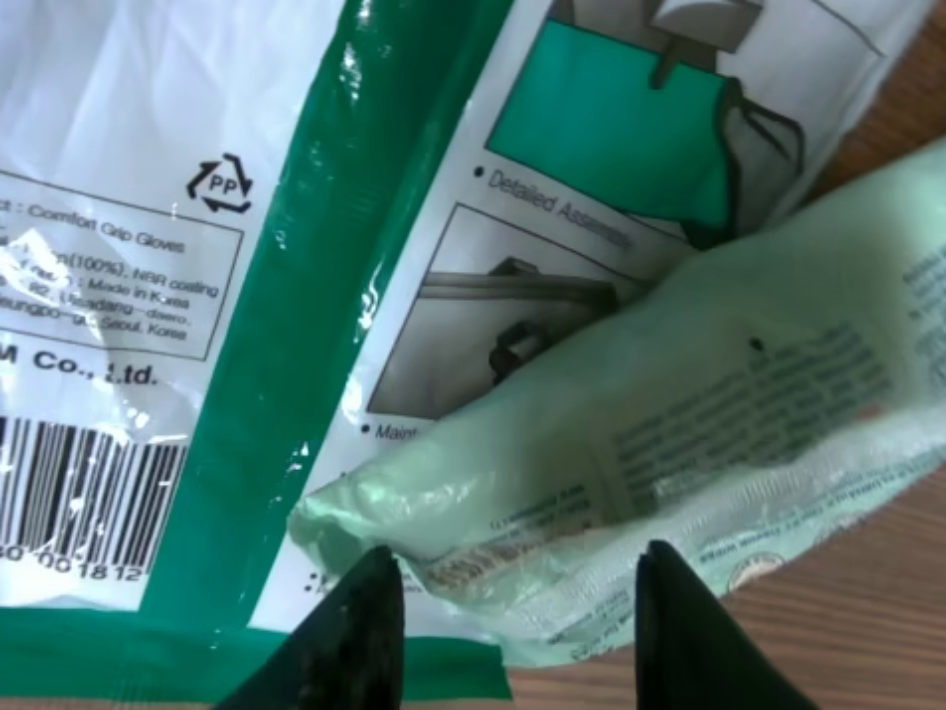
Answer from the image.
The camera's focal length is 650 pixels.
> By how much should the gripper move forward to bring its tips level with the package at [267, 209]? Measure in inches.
0.8
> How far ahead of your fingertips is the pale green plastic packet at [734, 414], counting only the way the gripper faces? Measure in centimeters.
0.7
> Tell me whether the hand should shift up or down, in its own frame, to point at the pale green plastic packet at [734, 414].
up
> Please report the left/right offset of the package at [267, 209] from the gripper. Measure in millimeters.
36 to the left
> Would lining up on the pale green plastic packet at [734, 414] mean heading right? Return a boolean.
true
